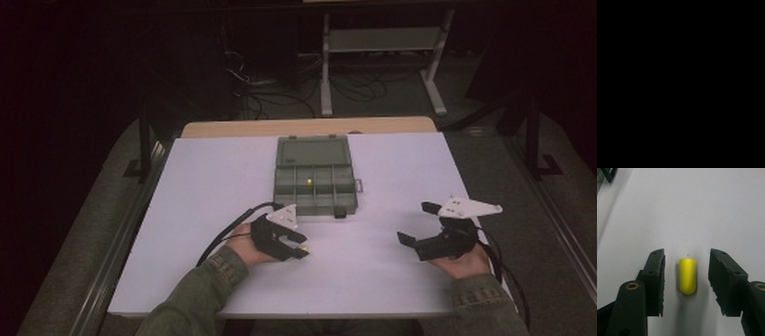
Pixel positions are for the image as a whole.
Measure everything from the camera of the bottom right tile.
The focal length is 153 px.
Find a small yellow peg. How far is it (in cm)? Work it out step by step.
Location: (686, 274)
Edge pixels: (687, 257), (688, 295)
Span in pixels = sqrt((688 - 687)^2 + (295 - 257)^2) = 38 px
Actual span ≈ 2.6 cm
Depth = focal length * actual span / span in pixels = 153 * 2.6 / 38 = 10.5 cm
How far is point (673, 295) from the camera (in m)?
0.113
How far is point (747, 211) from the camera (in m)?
0.146
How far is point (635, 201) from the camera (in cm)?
14.4
